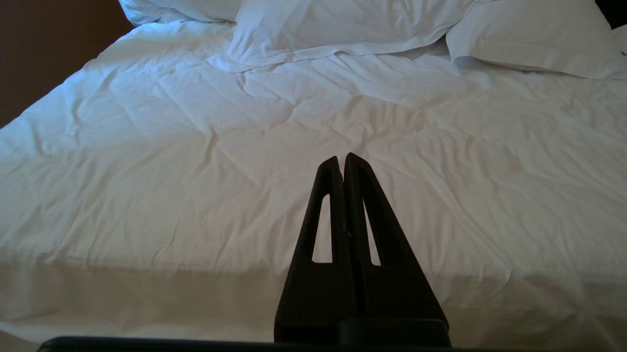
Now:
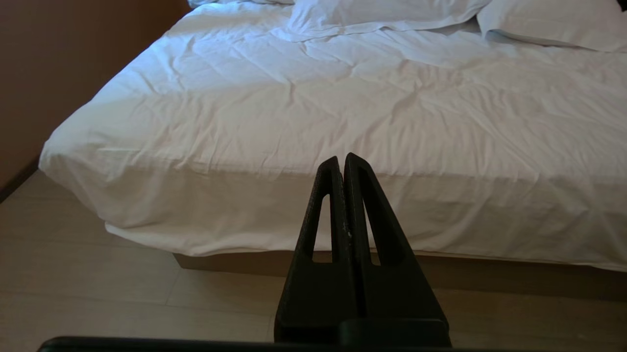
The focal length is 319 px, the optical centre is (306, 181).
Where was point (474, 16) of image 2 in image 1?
[442, 37]
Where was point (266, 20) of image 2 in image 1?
[207, 44]
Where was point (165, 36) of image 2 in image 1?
[84, 68]
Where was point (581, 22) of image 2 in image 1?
[564, 45]
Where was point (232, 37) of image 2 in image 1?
[161, 68]
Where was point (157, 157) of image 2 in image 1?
[21, 249]
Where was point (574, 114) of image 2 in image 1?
[558, 174]
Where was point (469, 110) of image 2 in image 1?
[426, 171]
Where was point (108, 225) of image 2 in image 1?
out of view
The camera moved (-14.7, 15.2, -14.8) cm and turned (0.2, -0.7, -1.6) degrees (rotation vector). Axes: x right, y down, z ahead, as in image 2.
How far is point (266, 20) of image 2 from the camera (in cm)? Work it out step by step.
Same point in image 1: (207, 44)
Lens distortion: small
Corrected for the turn = (207, 44) rotated by (-0.2, 0.7, 1.6) degrees = (215, 43)
Disparity in x = 215 - 266 = -51 px
Pixels from centre = 215 - 306 = -91 px
Depth = (focal length × move right - pixels from centre × move ahead) / disparity = (319 × (-14.7) - (-91) × (-14.8)) / (-51) = (-4689.3 - 1346.8) / (-51) = -6036.1 / (-51) = 118.4 cm
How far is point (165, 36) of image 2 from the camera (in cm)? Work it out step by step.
Same point in image 1: (84, 68)
Lens distortion: small
Corrected for the turn = (84, 68) rotated by (-0.2, 0.7, 1.6) degrees = (93, 64)
Disparity in x = 93 - 165 = -72 px
Pixels from centre = 93 - 306 = -213 px
Depth = (focal length × move right - pixels from centre × move ahead) / disparity = (319 × (-14.7) - (-213) × (-14.8)) / (-72) = (-4689.3 - 3152.4) / (-72) = -7841.7 / (-72) = 108.9 cm
